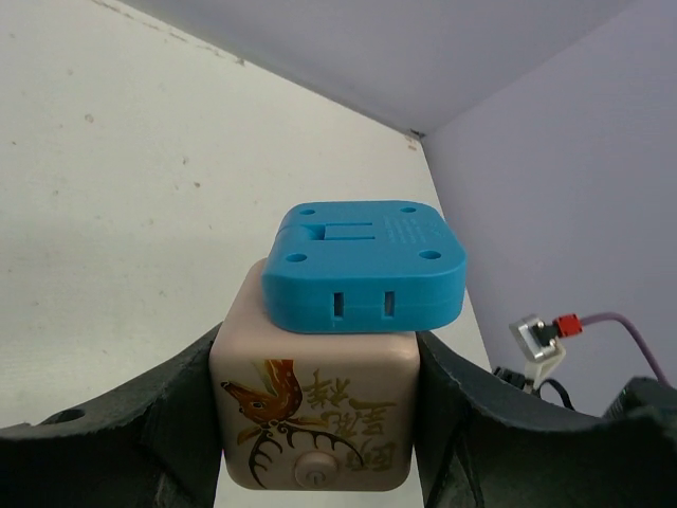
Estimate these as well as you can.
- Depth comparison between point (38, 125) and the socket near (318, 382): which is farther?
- I'd go with point (38, 125).
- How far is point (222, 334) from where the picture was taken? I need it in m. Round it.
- Around 0.10 m.
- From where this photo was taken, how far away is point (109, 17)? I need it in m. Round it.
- Close to 0.42 m.
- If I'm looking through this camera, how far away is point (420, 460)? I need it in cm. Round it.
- It's 11 cm away.
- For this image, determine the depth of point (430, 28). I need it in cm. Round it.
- Around 63 cm.
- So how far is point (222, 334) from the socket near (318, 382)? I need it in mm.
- The distance is about 27 mm.
